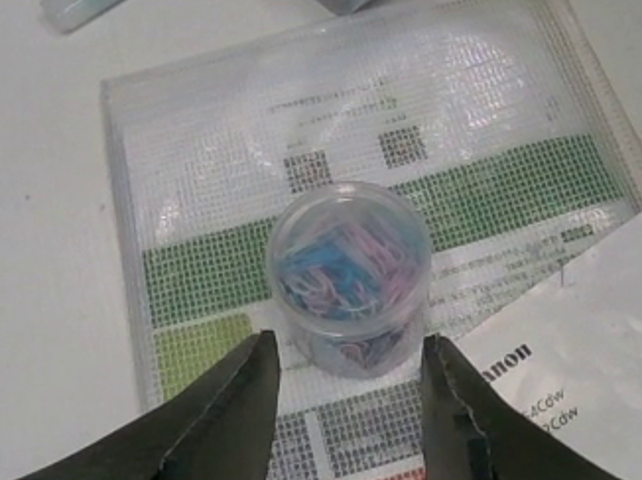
[request] Tell me which of point (83, 191) and point (605, 325) is more distant from the lens.
[reply] point (83, 191)
[request] I want to know how far point (451, 148) is from point (83, 191). Answer in centimetres. Leave out the unit.
[reply] 17.3
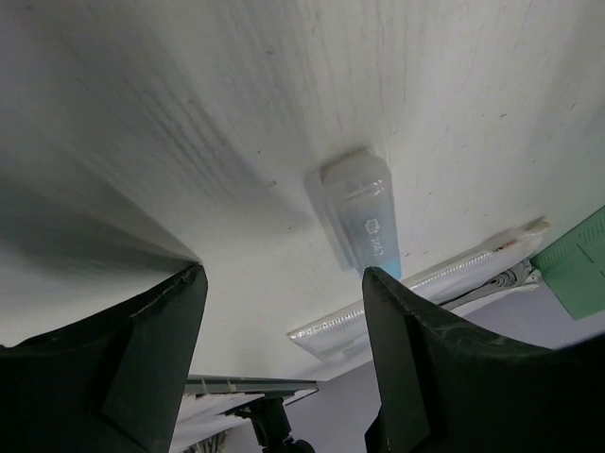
[request] Tell me which of point (301, 62) and point (426, 161) is more distant from the lens.
[reply] point (426, 161)
[request] I want to know how far point (333, 229) is from point (301, 62). Answer in centimetres. Leave out the unit.
[reply] 9.3
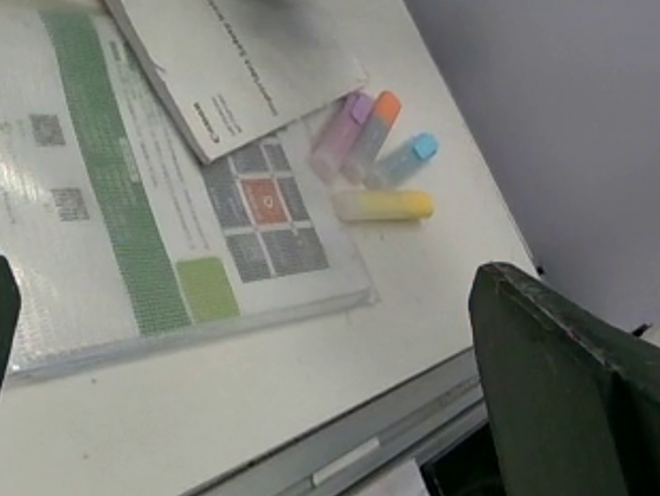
[request] Tell me which of point (199, 384) and point (484, 109) is more distant from the lens.
[reply] point (484, 109)
[request] I want to know how far point (420, 135) is from point (199, 384). Answer in centimetres. Leave out the unit.
[reply] 37.0
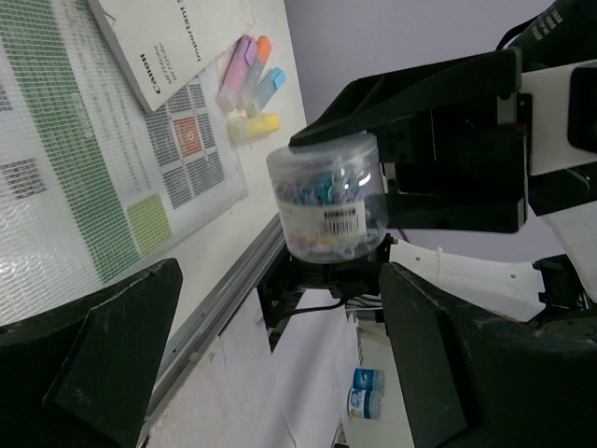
[request] Tell me which of point (280, 349) and point (315, 231) is more distant from the lens.
[reply] point (280, 349)
[request] I want to know how far point (109, 241) is from point (435, 303). Answer in centimetres. Leave out the unit.
[reply] 22.8
